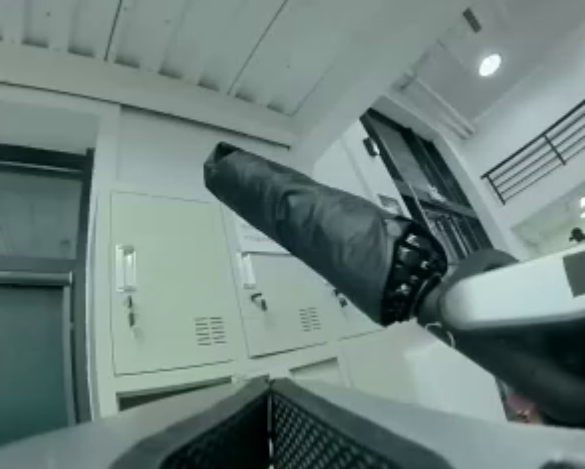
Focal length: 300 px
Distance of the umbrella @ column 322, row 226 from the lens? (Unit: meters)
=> Looks like 0.173 meters.
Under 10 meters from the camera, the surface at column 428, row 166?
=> yes
